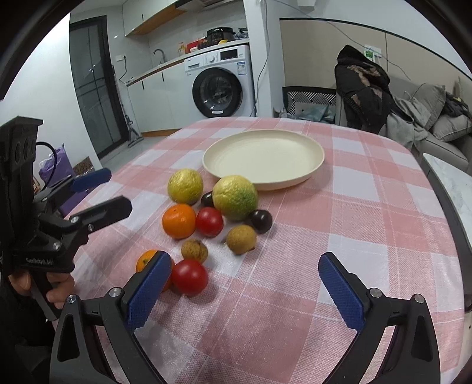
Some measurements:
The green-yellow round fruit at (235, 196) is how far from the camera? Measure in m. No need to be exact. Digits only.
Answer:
0.18
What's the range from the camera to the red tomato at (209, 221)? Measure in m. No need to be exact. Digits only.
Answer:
0.18
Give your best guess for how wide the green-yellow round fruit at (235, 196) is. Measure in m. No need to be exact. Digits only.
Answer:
0.05
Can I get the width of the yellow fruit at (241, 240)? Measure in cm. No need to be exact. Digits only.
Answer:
3
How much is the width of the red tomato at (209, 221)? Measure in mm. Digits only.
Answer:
29
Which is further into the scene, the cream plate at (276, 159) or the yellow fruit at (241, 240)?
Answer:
cream plate
